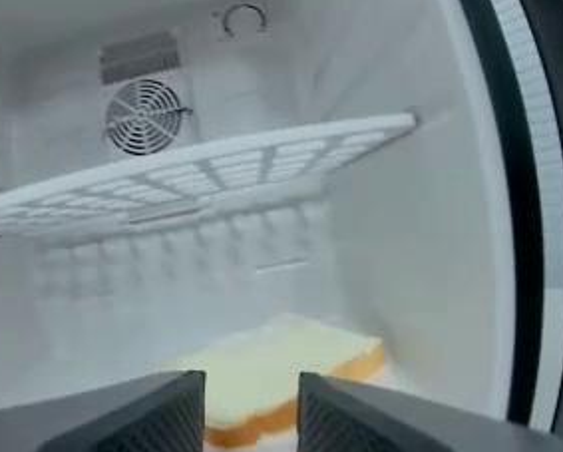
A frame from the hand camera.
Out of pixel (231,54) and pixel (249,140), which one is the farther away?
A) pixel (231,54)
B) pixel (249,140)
A) pixel (231,54)
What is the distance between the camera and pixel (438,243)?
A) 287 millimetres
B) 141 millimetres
B) 141 millimetres
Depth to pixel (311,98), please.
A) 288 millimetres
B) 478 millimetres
A) 288 millimetres
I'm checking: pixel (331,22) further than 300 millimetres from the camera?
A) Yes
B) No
B) No
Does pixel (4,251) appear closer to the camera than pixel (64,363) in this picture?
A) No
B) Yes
B) Yes
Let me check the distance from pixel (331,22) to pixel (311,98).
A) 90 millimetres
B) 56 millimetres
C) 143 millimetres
A) 90 millimetres
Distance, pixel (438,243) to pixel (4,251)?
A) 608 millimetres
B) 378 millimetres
B) 378 millimetres
